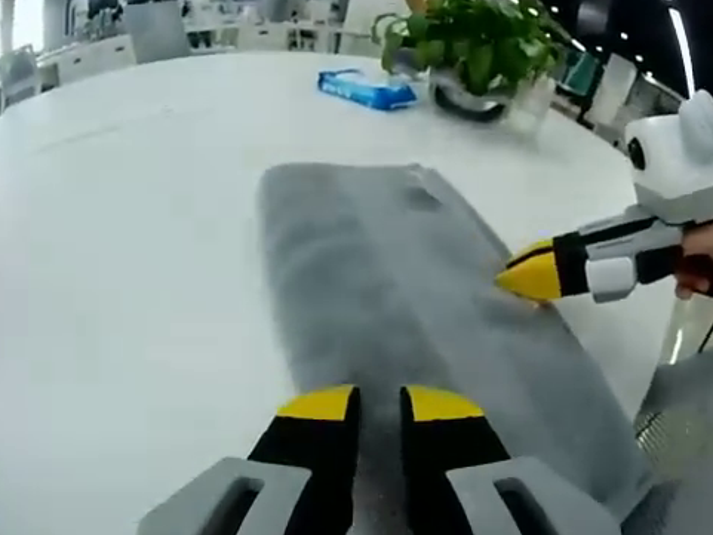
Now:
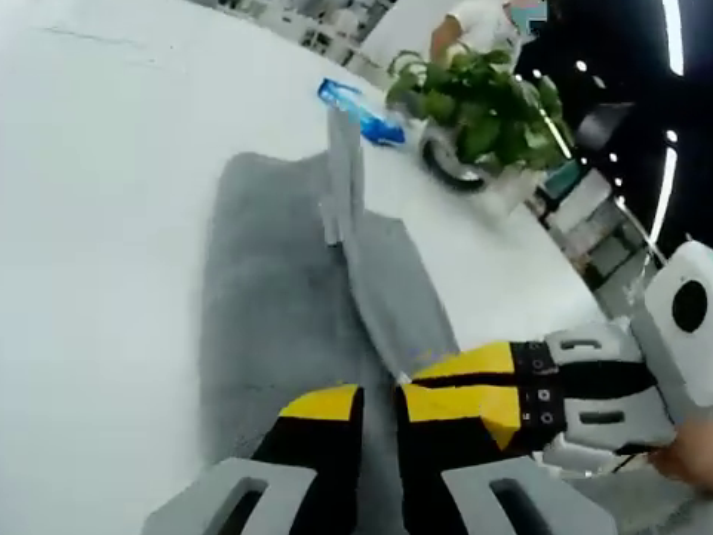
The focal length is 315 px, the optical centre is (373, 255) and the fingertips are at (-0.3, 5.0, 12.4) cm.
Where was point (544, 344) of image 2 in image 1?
[577, 231]
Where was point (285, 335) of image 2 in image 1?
[350, 299]
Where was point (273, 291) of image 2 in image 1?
[332, 265]
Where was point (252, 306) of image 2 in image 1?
[314, 282]
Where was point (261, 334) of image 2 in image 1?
[328, 302]
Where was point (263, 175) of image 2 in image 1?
[296, 177]
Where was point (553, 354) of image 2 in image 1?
[581, 233]
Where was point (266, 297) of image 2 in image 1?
[326, 271]
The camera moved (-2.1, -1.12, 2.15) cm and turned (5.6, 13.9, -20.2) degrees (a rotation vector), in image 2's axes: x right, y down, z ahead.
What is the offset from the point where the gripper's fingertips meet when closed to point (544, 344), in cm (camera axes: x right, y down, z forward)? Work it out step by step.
Same point in image 1: (577, 231)
Lens distortion: significant, but it mostly cancels in the depth
Corrected for the turn = (577, 231) rotated by (-5.6, -13.9, 20.2) degrees = (475, 314)
Parallax in x = 475 - 544 = -69 px
Pixels from centre = 475 - 373 = 102 px
Depth = (focal length × move right - pixels from centre × move ahead) / parallax = (315 × (-2.1) - 102 × 2.15) / (-69) = (-661.5 - 219.3) / (-69) = -880.8 / (-69) = 12.8 cm
Right of the camera ≈ 8.1 cm
Down from the camera ≈ 4.2 cm
From the fingertips = (right, down, depth) - fingertips = (8.1, 4.2, 12.8) - (-0.3, 5.0, 12.4) = (8.4, -0.8, 0.4) cm
Would the fingertips close on that exact spot? no
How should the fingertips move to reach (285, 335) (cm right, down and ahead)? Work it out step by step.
Same point in image 1: (350, 299)
Lens distortion: too large to triangulate
Estimated depth ≈ 14.2 cm
Right of the camera ≈ -4.2 cm
Down from the camera ≈ 3.8 cm
From the fingertips = (right, down, depth) - fingertips = (-4.2, 3.8, 14.2) - (-0.3, 5.0, 12.4) = (-3.9, -1.2, 1.8) cm
Would the fingertips close on that exact spot? no
